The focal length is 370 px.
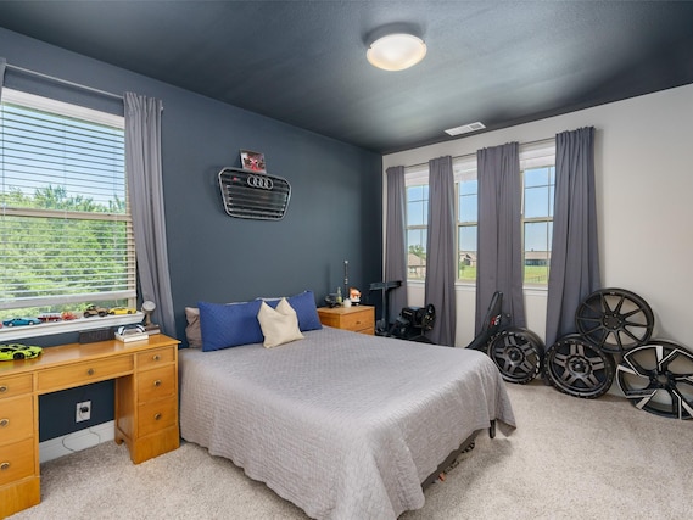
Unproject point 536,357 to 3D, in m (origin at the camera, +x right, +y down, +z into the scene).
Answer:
(1.92, 0.99, 3.74)

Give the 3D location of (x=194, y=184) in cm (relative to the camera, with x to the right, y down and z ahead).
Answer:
(-134, -66, 319)

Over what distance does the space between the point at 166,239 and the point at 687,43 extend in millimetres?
3960

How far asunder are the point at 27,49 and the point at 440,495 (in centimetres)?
372

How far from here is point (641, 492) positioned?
6.78 ft

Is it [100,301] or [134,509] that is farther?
[100,301]

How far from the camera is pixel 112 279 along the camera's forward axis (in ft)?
9.04

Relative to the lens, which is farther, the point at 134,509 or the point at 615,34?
the point at 615,34

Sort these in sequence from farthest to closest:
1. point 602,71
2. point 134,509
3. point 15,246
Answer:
1. point 602,71
2. point 15,246
3. point 134,509

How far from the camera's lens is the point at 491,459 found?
2.39 m

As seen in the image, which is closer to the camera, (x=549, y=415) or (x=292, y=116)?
(x=549, y=415)

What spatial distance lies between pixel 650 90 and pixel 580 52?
1.21 meters

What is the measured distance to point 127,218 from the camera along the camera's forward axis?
2817 millimetres

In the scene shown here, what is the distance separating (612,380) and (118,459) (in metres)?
3.99

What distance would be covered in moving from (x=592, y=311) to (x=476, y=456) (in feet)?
6.59

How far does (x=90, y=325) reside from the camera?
8.52 ft

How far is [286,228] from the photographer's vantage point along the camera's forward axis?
3.96m

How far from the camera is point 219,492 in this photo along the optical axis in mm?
2055

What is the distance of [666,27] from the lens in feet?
7.41

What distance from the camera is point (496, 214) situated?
4120 mm

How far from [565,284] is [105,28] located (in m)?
4.27

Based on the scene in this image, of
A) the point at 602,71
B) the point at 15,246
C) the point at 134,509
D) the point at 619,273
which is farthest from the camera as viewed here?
the point at 619,273

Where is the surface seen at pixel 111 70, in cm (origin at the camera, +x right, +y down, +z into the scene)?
(-175, -141, 269)
